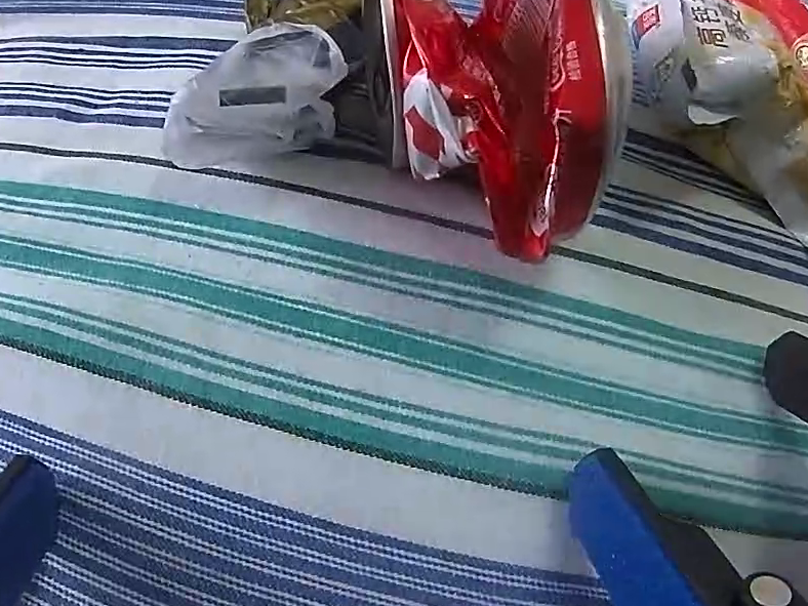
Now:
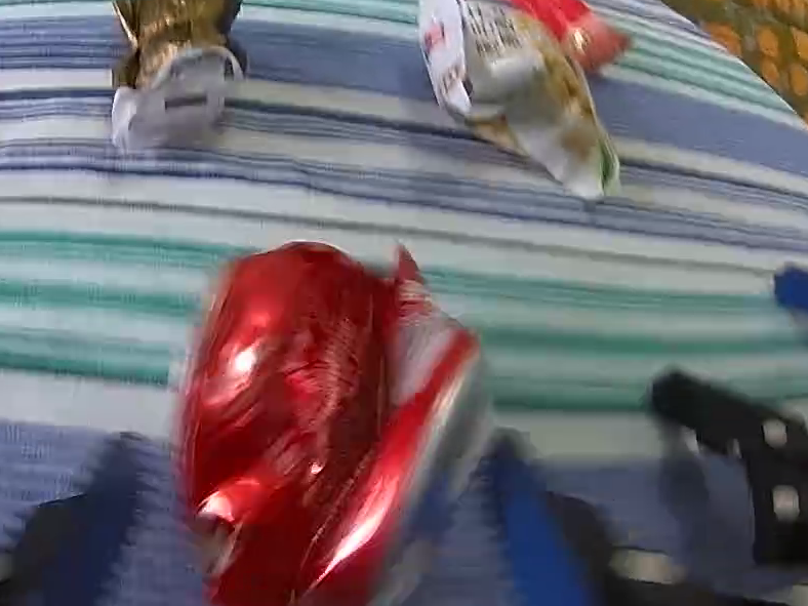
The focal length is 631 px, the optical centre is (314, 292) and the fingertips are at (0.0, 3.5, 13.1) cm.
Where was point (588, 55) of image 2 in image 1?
out of view
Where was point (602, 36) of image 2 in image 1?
out of view
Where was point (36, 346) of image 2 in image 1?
[95, 332]
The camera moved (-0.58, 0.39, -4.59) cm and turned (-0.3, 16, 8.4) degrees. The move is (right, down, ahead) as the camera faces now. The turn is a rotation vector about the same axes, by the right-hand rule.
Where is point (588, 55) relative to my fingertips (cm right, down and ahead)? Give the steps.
Match in image 1: out of view, so can't triangulate
Depth: about 27.5 cm
Right of the camera: about 13.5 cm
Down from the camera: about -11.7 cm
From the fingertips = (right, down, depth) - fingertips = (13.5, -11.7, 27.5) - (0.0, 3.5, 13.1) = (13.5, -15.2, 14.4) cm
Is that point where the fingertips would close? no
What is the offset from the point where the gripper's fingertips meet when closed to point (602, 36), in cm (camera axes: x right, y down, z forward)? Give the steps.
Match in image 1: out of view, so can't triangulate
Depth: about 27.0 cm
Right of the camera: about 14.2 cm
Down from the camera: about -12.7 cm
From the fingertips = (right, down, depth) - fingertips = (14.2, -12.7, 27.0) - (0.0, 3.5, 13.1) = (14.2, -16.2, 13.9) cm
Is that point where the fingertips would close? no
